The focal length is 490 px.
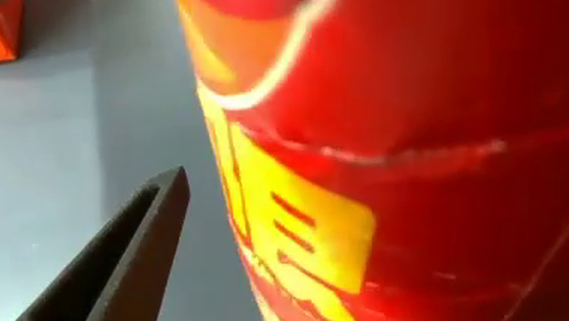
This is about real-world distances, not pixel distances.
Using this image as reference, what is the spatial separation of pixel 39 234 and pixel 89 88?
0.089 metres

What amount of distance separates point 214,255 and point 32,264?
7.3cm

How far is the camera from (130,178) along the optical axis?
0.237 meters

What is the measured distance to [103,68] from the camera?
0.285m

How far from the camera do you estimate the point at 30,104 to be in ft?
0.880

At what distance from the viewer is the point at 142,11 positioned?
1.038 ft

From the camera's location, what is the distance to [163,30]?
1.000 ft

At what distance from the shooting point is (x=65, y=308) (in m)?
0.086

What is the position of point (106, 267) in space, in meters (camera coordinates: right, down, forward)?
(-0.033, 0.020, 0.095)

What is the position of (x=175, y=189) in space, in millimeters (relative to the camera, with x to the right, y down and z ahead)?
(-24, 7, 115)

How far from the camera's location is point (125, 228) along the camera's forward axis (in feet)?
0.335

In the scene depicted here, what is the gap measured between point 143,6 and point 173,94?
3.17 inches

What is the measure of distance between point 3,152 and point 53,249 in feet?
0.208

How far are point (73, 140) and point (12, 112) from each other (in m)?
0.039

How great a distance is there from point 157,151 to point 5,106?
0.277 ft

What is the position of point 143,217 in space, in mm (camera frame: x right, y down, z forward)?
(-28, 12, 104)

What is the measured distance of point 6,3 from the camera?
0.294 metres

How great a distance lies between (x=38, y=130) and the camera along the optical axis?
10.12 inches
